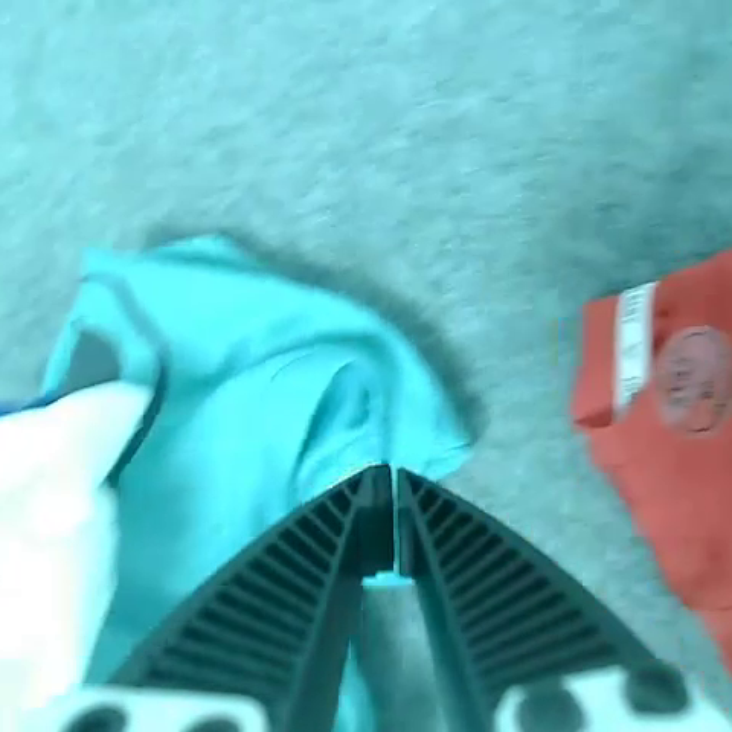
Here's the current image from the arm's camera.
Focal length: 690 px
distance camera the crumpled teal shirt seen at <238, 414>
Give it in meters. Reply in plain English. The depth of the crumpled teal shirt seen at <238, 414> is 0.24 meters.
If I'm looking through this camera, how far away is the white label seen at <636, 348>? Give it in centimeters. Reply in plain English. The distance from the camera to the white label seen at <636, 348> is 24 centimeters.
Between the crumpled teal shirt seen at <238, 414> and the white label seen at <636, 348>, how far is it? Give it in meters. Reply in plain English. The segment joining the white label seen at <636, 348> and the crumpled teal shirt seen at <238, 414> has a length of 0.14 meters.
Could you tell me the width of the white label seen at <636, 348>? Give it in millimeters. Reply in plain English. The span of the white label seen at <636, 348> from edge to edge is 13 millimeters.
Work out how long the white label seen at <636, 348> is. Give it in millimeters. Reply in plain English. In real life, the white label seen at <636, 348> is about 43 millimeters long.
